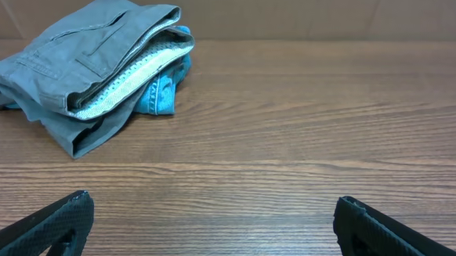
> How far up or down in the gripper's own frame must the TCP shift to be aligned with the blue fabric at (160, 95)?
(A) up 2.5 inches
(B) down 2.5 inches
(B) down 2.5 inches
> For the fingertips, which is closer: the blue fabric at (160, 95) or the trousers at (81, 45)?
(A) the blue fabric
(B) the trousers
(A) the blue fabric
